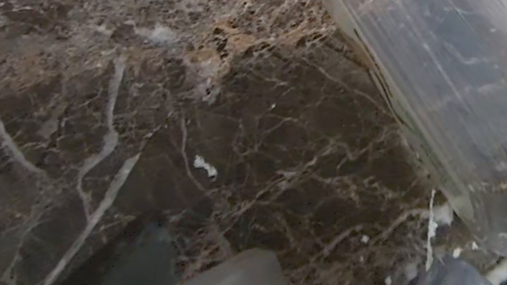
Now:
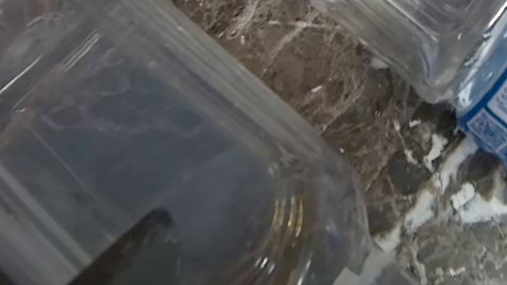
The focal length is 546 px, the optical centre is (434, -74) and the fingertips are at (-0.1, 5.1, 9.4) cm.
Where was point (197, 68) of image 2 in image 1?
out of view
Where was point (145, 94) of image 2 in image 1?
[480, 10]
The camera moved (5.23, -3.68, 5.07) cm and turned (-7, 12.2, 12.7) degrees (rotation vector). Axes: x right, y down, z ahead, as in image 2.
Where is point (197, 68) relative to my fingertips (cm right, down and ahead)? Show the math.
In image 1: out of view, so can't triangulate
Depth: about 13.1 cm
Right of the camera: about -5.7 cm
Down from the camera: about 3.2 cm
From the fingertips = (right, down, depth) - fingertips = (-5.7, 3.2, 13.1) - (-0.1, 5.1, 9.4) = (-5.6, -1.9, 3.7) cm
Would closing now pinch that exact spot? no
